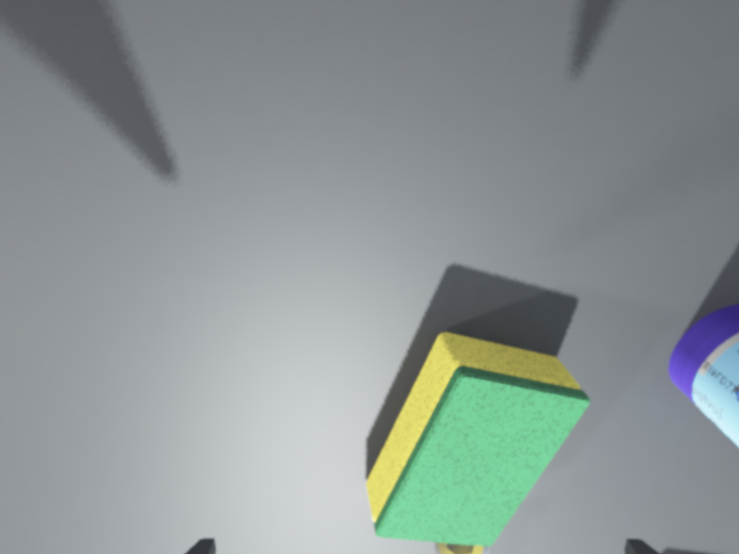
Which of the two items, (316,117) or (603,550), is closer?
(316,117)

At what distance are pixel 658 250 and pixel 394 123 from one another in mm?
114

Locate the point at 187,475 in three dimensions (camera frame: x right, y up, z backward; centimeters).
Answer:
(-7.5, -8.1, -20.9)

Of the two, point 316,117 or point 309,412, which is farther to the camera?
point 309,412

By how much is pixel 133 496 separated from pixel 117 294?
96 mm

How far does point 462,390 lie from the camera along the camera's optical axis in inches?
6.86

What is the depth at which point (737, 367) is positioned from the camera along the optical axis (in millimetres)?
193

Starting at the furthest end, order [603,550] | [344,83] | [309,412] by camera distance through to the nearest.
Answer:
1. [603,550]
2. [309,412]
3. [344,83]

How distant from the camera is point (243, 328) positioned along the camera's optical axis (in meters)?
0.181

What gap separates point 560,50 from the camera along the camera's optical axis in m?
0.154

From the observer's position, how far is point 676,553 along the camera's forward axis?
0.987ft

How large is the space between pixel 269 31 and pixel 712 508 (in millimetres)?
327

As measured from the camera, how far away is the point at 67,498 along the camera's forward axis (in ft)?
0.670

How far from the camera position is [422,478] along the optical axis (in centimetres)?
19.2

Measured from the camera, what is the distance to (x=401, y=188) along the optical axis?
16.6cm

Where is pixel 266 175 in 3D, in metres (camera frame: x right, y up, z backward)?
(-0.031, 0.031, -0.157)

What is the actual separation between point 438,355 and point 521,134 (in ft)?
0.267
